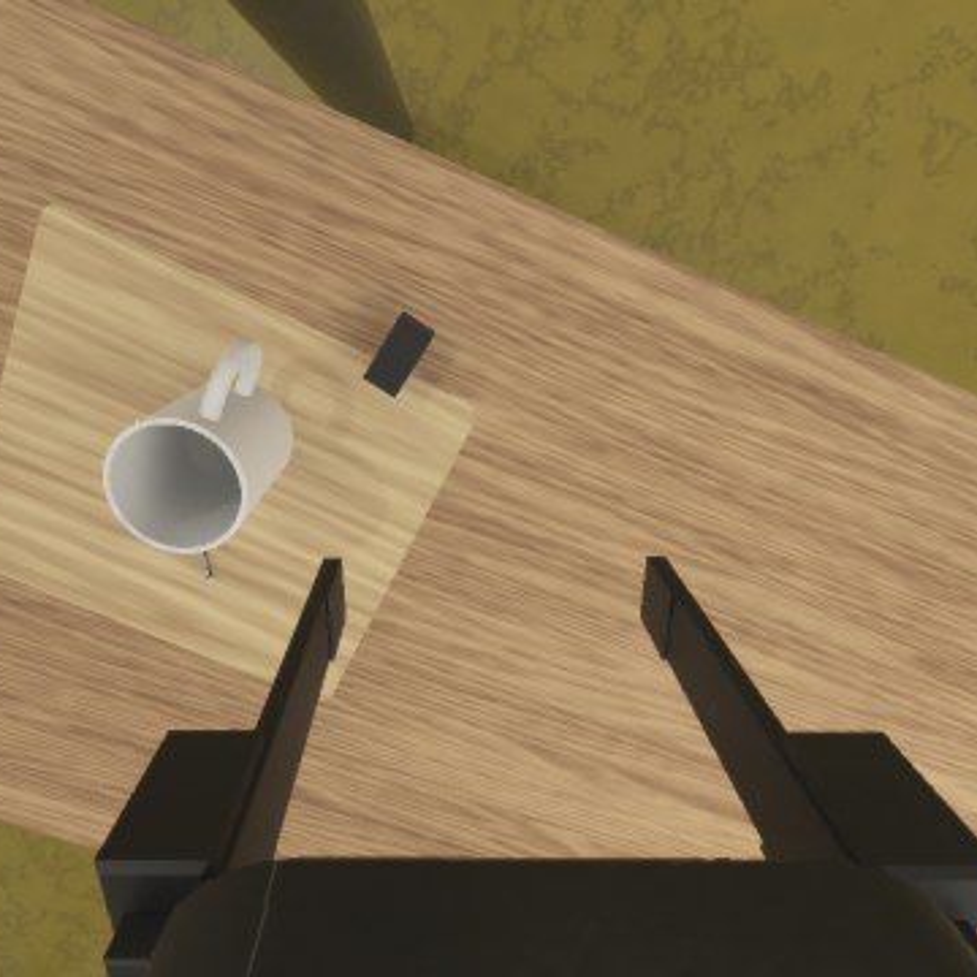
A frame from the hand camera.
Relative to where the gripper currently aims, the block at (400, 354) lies 3.8 cm left and 2.1 cm up.
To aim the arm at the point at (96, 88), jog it 19.5 cm left and 15.3 cm up.
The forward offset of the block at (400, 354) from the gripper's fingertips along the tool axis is 22.2 cm.
